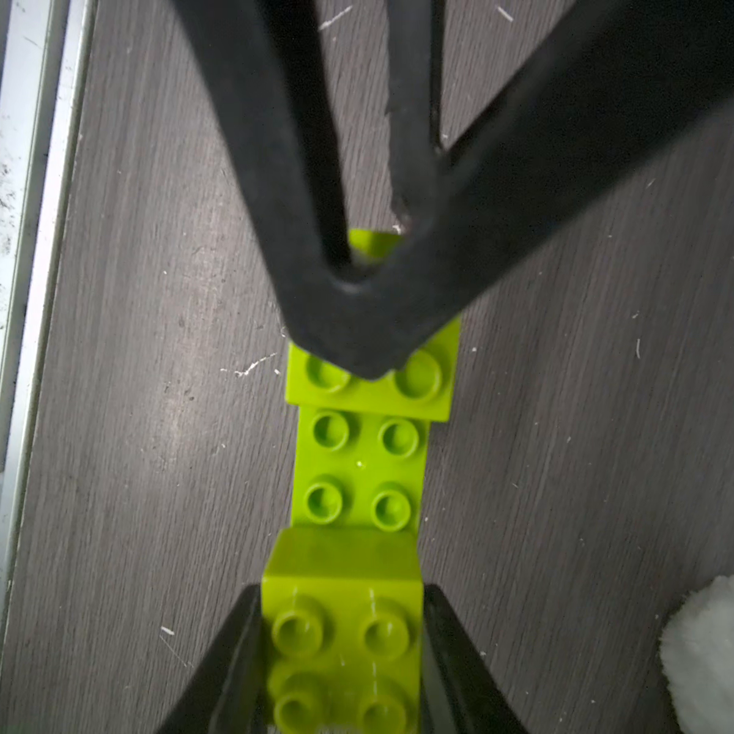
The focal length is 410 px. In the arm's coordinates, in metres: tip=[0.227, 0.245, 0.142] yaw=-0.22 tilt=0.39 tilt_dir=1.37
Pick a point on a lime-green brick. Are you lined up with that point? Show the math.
Lime-green brick: at (344, 635)
Where the gripper would land: (351, 604)
Gap right in the image ≈ -0.001 m
Gap up in the image ≈ 0.004 m
Image right, in the arm's axes = (cos(yaw), sin(yaw)) = (cos(-0.22), sin(-0.22)) = (0.976, -0.218)
Image up, in the arm's axes = (-sin(yaw), cos(yaw)) = (0.218, 0.976)
Move = gap right × image right + gap up × image up = -0.001 × (0.976, -0.218) + 0.004 × (0.218, 0.976) = (0.000, 0.004) m
Goal = tip + move = (0.227, 0.245) + (0.000, 0.004) = (0.227, 0.249) m
Length of the move = √(0.000² + 0.004²) = 0.004 m
Lined up (within 0.02 m)? 0.004 < 0.02, so yes
